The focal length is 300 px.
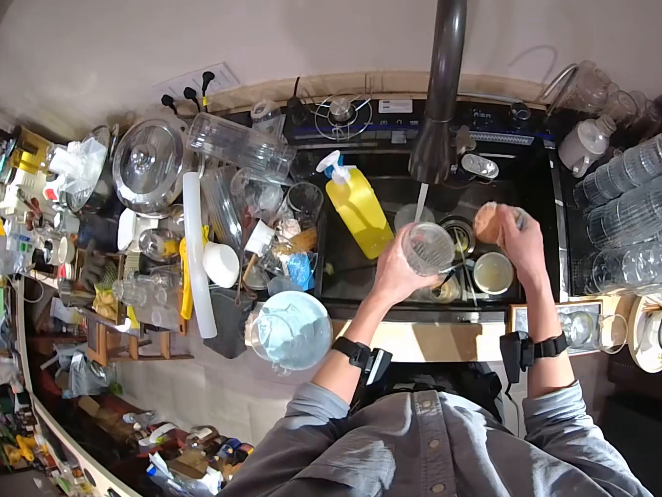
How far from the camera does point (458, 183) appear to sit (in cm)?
52.4

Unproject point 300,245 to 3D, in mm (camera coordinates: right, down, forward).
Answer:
(-65, -7, 629)

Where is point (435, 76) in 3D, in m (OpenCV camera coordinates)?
(0.084, -0.147, 0.213)

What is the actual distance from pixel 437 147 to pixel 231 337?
0.492 metres

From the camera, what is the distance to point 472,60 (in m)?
0.463

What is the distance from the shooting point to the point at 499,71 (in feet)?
1.540

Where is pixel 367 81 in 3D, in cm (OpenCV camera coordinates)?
(6.2, -32.5, 51.9)

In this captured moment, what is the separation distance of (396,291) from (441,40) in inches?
13.92

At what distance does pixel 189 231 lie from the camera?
54.1 cm

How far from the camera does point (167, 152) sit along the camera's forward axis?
66.9 centimetres

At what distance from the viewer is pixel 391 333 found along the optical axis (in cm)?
51.5

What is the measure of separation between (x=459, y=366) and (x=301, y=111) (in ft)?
1.890

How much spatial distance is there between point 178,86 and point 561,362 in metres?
0.903

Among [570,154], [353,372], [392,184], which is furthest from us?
[392,184]

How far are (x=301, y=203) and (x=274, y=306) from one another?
0.230m

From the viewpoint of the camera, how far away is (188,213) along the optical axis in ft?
1.755

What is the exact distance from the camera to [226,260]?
0.522m

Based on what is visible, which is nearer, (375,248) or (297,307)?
(297,307)

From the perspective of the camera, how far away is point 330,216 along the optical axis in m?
0.820

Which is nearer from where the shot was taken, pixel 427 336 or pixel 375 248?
pixel 427 336

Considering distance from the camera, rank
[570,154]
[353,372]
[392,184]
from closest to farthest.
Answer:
[353,372], [570,154], [392,184]

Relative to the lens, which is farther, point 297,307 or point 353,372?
point 297,307

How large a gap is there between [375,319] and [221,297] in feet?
1.009
